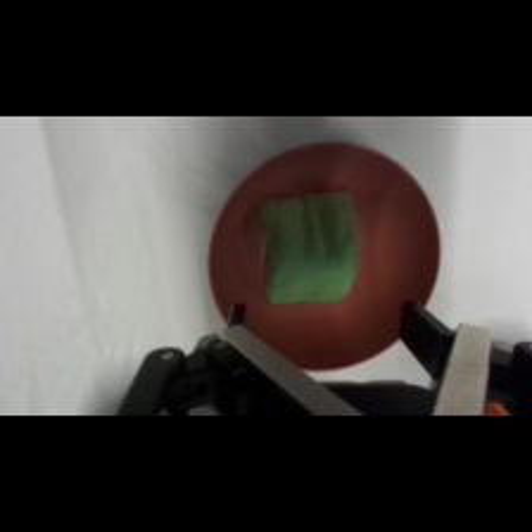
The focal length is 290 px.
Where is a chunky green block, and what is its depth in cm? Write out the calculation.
Location: (312, 238)
Opposite edges: (307, 197), (313, 301)
Size in the image = √((313 − 307)² + (301 − 197)²) = 104 px
Real size ≈ 9.5 cm
Depth = focal length × real size / size in the image = 290 × 9.5 / 104 = 26.5 cm
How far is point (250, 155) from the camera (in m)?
0.250
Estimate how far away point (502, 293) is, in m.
0.288
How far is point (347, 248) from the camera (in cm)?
24.9
